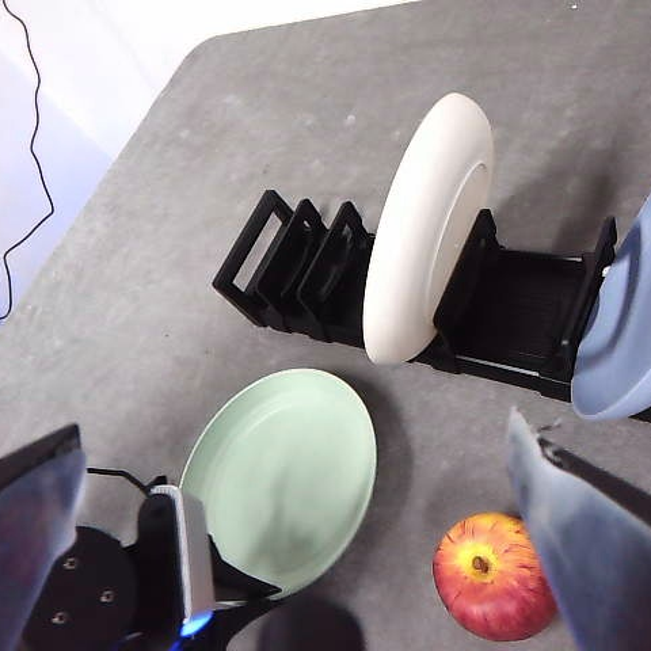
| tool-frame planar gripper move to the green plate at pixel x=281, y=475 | left: 0.7 inches; down: 9.6 inches |
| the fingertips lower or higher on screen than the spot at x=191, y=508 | higher |
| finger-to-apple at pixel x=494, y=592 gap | 10.6 inches |
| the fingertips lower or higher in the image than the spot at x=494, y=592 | higher |
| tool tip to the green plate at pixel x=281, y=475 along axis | 13.1 inches |
